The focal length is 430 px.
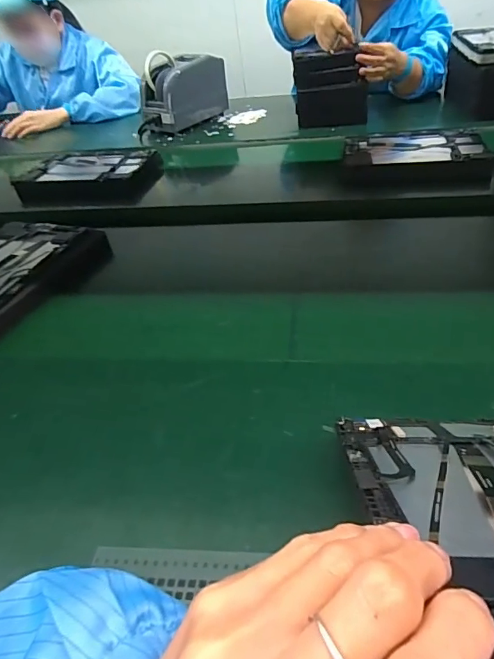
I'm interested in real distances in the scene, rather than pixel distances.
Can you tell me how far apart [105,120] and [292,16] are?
585 mm

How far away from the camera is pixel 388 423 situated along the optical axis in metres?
0.316

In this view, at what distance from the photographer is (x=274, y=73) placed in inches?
81.32

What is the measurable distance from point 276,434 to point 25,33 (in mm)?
1463

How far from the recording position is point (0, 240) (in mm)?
688

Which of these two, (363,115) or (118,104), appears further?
(118,104)

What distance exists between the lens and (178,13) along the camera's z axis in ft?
6.513

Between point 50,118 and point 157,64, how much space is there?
42.7 cm

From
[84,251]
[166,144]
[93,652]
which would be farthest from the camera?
[166,144]

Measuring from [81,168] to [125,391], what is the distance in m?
0.640

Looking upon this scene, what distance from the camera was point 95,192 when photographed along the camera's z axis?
84.3cm

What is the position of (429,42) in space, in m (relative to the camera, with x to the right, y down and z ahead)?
(0.432, -0.680, 0.961)

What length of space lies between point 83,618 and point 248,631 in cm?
6.1

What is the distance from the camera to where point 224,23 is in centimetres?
192.9

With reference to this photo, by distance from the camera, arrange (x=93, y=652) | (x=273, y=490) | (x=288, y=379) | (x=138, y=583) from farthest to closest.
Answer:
(x=288, y=379)
(x=273, y=490)
(x=138, y=583)
(x=93, y=652)

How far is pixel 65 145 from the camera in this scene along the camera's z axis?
126.1cm

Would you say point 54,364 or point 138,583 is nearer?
point 138,583

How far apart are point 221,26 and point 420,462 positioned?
7.418 ft

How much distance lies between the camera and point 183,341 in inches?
18.32

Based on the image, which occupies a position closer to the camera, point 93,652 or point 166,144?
point 93,652

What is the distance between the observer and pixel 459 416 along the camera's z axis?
0.345 metres

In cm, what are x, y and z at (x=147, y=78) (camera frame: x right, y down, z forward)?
(-22.7, -57.8, 98.6)

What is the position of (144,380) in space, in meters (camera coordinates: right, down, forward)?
(-0.094, 0.047, 0.420)
